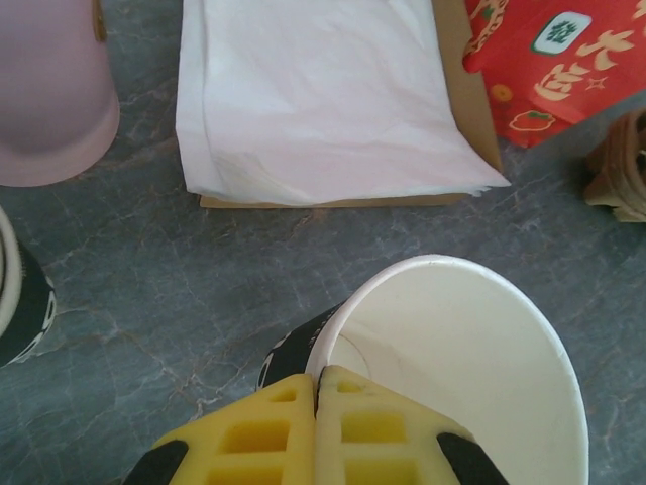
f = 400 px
<question>Tell me the distance from the viewpoint to point <82, 327>. [millimeters] Number only.</question>
<answer>226</answer>
<question>Tell me the distance from the viewpoint to point <227, 251>. [millimeters] Number only.</question>
<answer>265</answer>
<question>Tell me the distance from the viewpoint to point <535, 224>. [millimeters] Number only.</question>
<answer>366</answer>
<question>Tell me the distance from the viewpoint to point <112, 157>. [millimeters] Number only.</question>
<answer>254</answer>
<question>Tell me the distance from the viewpoint to point <461, 133>. [millimeters] Number only.</question>
<answer>318</answer>
<question>Tell me the distance from the viewpoint to point <561, 322>. [millimeters] Number only.</question>
<answer>348</answer>
